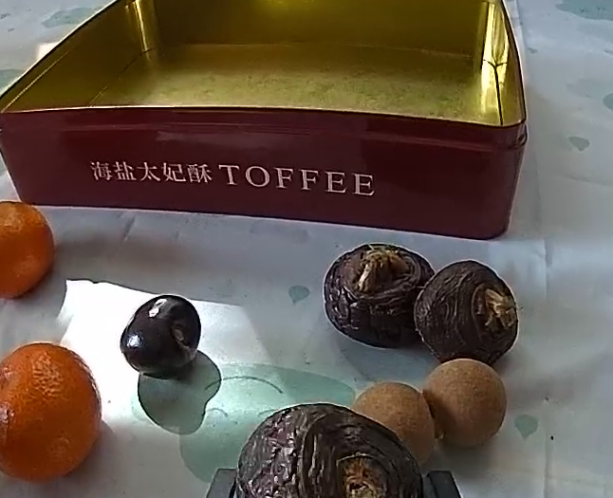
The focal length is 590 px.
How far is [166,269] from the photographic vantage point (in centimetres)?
22.3

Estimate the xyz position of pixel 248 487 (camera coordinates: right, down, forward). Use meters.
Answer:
(-0.011, 0.043, 0.100)

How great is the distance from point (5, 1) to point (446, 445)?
0.674 m

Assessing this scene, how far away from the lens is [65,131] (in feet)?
0.746

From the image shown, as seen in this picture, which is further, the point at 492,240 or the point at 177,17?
the point at 177,17

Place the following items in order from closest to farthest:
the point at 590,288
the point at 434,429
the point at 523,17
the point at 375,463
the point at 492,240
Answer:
the point at 375,463
the point at 434,429
the point at 590,288
the point at 492,240
the point at 523,17

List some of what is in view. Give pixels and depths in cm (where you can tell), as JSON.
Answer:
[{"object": "open red toffee tin", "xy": [259, 168], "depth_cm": 22.3}, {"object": "dark cherry", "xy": [159, 334], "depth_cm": 17.5}, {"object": "dark wrinkled water chestnut", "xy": [330, 494]}]

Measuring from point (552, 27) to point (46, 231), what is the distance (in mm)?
379

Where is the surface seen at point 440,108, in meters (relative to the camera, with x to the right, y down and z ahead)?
(0.071, -0.077, 0.303)

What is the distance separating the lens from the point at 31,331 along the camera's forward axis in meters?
0.204

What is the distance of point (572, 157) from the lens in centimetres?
26.7

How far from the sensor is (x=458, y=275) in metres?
0.173

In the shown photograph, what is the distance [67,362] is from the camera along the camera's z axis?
15.7 centimetres

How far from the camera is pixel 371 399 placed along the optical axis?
6.01 inches

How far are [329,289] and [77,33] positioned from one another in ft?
0.758

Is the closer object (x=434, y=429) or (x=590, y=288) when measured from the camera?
(x=434, y=429)

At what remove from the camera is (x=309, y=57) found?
0.354m

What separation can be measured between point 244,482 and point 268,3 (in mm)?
319
